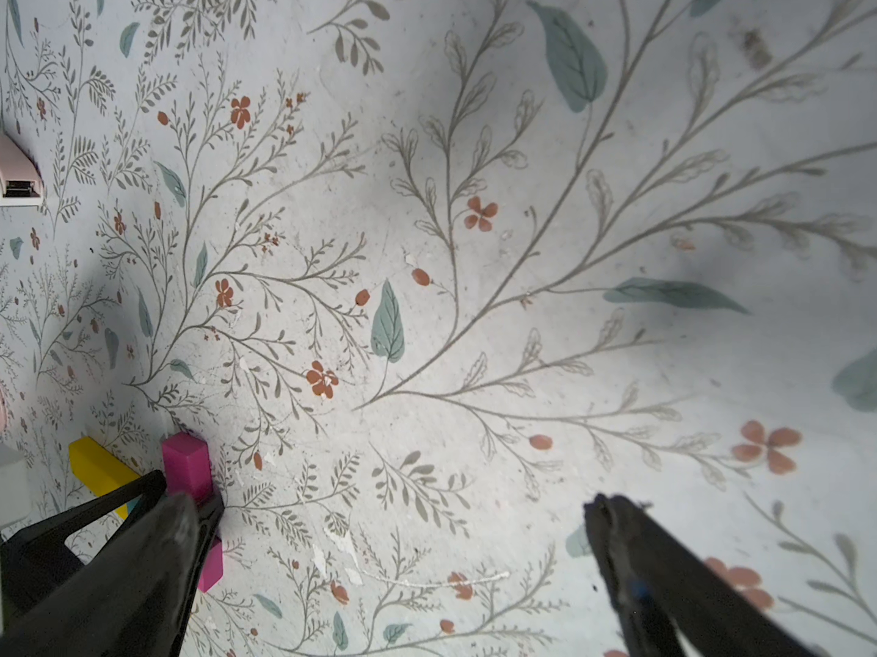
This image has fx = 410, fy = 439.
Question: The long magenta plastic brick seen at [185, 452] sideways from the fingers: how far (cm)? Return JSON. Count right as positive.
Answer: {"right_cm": -13.9}

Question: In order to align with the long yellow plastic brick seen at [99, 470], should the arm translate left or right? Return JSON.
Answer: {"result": "left"}

